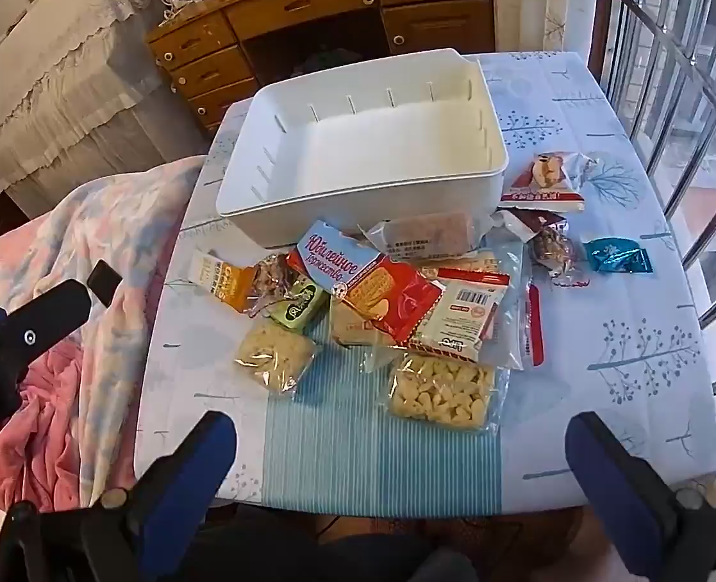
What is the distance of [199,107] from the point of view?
4.512ft

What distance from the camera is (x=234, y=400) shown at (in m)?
0.401

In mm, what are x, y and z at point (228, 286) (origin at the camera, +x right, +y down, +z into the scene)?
(-150, -5, 437)

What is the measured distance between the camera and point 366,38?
139.5 cm

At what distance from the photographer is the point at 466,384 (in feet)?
1.034

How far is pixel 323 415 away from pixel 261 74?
1.337m

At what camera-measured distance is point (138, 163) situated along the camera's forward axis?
1505 millimetres

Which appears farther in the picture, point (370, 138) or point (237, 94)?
point (237, 94)

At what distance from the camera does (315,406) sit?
14.72 inches

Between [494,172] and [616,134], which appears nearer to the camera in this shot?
[494,172]

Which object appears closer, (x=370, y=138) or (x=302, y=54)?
(x=370, y=138)

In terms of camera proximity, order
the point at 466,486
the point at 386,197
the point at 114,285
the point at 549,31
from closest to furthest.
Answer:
the point at 466,486, the point at 386,197, the point at 549,31, the point at 114,285

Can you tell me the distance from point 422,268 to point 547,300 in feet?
0.429

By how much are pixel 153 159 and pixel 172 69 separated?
43.6 centimetres

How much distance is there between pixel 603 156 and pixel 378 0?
3.046 ft

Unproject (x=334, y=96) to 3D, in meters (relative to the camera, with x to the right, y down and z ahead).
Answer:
(-0.039, -0.284, 0.526)

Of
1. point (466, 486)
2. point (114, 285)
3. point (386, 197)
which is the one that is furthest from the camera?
point (114, 285)

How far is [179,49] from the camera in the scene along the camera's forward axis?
111.4 cm

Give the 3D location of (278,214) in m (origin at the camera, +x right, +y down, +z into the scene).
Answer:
(-0.085, -0.081, 0.408)

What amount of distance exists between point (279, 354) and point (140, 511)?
0.306m

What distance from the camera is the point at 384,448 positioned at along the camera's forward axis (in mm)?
338

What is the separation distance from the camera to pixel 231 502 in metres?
0.359

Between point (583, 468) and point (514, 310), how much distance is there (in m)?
0.231
